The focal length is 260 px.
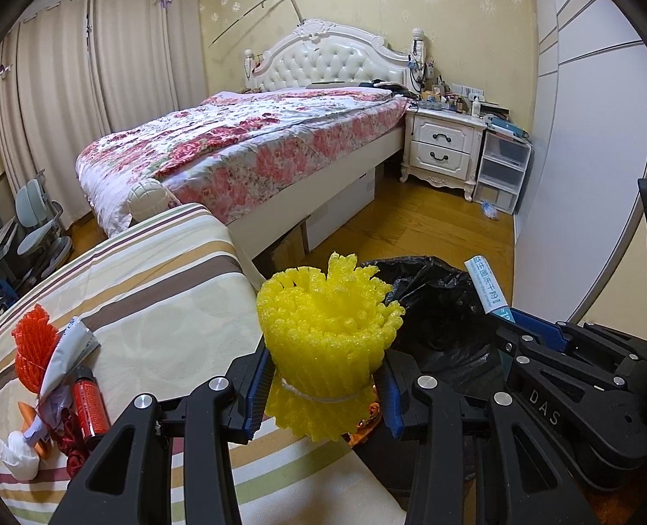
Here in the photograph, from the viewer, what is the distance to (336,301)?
94 millimetres

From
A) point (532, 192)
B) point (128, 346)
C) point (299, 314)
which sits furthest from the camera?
point (532, 192)

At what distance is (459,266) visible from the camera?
1.094m

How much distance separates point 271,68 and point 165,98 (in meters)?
1.188

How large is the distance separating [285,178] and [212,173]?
0.292m

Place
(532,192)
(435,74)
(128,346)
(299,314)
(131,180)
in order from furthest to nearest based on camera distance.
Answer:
1. (435,74)
2. (532,192)
3. (131,180)
4. (128,346)
5. (299,314)

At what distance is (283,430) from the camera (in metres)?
0.124

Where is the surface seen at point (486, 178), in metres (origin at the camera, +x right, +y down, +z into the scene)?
(1.070, -0.560, 1.418)

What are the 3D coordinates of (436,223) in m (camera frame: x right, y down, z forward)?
(0.632, -0.221, 1.363)

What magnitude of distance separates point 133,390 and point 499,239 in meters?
1.589

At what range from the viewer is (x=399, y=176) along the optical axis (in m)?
1.818

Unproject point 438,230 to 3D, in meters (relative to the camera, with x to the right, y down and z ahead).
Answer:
(0.621, -0.177, 1.319)

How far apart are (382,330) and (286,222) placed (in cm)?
87.1

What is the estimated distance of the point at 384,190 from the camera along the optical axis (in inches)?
65.67

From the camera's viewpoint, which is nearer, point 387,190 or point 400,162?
point 387,190

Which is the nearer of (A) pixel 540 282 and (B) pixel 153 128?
(A) pixel 540 282

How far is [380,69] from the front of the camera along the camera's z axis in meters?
1.610

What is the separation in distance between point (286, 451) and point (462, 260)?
1227 mm

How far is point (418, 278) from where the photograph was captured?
0.989ft

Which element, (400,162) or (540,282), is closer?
(540,282)

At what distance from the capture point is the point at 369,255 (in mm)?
1186

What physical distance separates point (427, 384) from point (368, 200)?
1516 millimetres

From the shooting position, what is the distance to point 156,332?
17.3 cm
